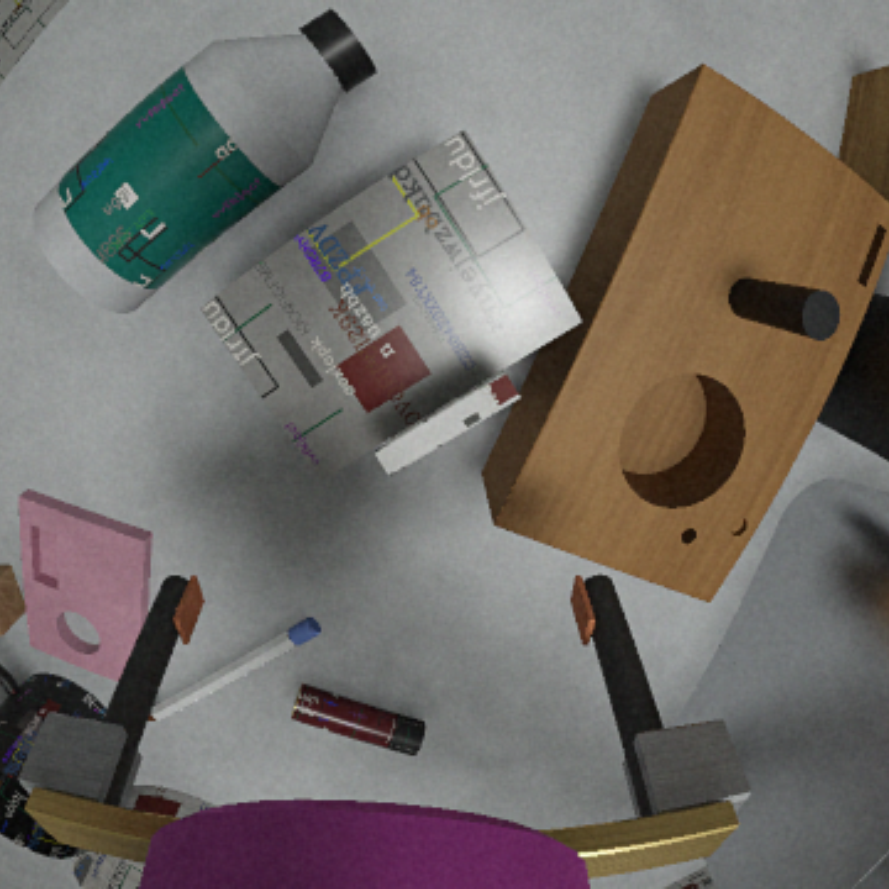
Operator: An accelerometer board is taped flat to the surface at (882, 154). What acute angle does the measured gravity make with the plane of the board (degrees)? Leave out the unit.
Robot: 0
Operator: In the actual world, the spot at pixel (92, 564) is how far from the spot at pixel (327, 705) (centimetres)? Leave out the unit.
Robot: 14.1
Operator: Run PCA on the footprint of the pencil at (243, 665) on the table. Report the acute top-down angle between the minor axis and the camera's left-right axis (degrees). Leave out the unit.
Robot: 60
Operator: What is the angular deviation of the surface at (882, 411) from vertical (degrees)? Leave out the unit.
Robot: 0
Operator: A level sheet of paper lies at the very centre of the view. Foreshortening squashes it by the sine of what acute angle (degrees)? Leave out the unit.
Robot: 71
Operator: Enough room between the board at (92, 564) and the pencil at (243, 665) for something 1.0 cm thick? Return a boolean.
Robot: True
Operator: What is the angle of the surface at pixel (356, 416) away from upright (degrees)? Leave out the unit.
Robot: 90
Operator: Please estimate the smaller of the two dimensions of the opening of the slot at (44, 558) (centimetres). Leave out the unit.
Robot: 1.7
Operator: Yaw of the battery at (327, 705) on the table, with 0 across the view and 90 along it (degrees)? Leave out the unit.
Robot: 23
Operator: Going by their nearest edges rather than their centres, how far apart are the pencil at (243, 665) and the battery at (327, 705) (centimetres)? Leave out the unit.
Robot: 2.1
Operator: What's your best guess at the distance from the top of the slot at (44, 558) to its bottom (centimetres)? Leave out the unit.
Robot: 0.8
